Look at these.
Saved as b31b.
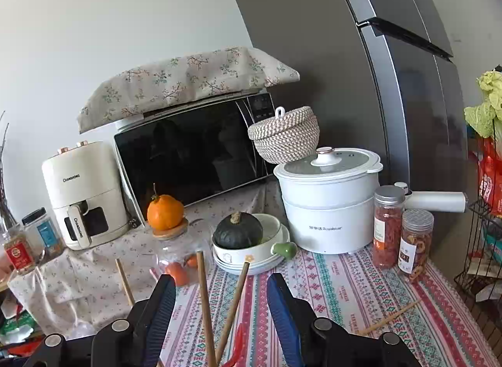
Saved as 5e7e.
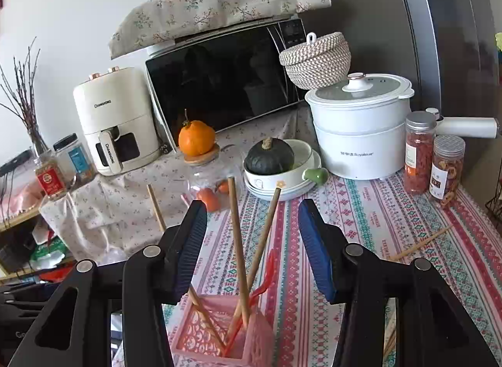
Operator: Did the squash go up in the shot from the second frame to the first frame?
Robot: no
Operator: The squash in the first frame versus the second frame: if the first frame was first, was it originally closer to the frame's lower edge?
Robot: yes
